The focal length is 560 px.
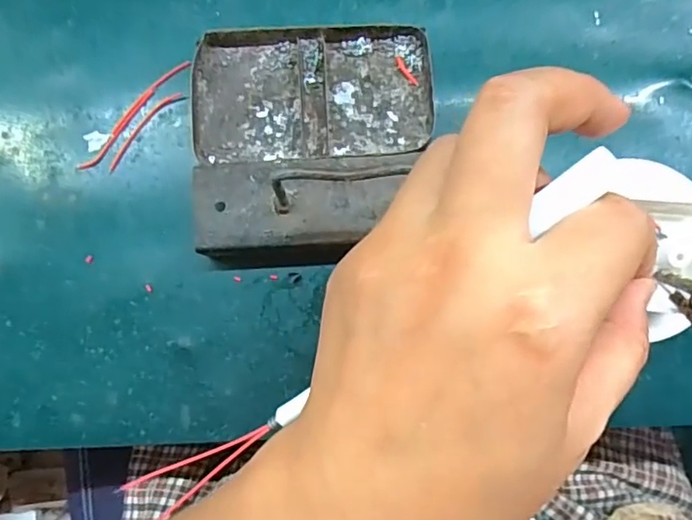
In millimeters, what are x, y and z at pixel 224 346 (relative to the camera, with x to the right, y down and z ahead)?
(-58, 41, 269)

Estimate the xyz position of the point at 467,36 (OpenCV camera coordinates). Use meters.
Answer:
(0.060, -0.110, 0.275)

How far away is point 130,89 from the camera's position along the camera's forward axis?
27.9 centimetres

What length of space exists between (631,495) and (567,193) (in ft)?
0.966

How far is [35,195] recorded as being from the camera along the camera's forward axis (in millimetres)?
275

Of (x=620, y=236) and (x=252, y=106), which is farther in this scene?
(x=252, y=106)

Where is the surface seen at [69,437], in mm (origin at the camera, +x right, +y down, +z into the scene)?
(-131, 84, 267)

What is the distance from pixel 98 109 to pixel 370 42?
5.43 inches

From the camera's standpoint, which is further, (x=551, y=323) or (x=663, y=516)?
(x=663, y=516)

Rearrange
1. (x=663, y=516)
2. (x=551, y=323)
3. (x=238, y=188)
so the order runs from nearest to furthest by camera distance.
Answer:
(x=551, y=323)
(x=238, y=188)
(x=663, y=516)

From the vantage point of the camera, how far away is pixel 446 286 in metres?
0.134

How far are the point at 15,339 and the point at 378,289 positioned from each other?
21.1 centimetres

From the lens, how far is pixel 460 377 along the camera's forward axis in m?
0.129

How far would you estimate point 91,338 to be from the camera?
27.0 cm

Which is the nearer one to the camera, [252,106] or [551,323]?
[551,323]

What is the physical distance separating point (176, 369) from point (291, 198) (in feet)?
0.325

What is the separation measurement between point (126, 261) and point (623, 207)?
21.9 cm

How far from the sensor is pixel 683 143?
10.51 inches

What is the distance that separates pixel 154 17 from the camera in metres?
0.282

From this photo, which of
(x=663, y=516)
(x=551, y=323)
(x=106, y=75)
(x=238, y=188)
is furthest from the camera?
(x=663, y=516)

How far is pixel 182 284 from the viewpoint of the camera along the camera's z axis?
271 millimetres

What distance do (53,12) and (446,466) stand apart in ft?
0.940

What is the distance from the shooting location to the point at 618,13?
0.273 meters
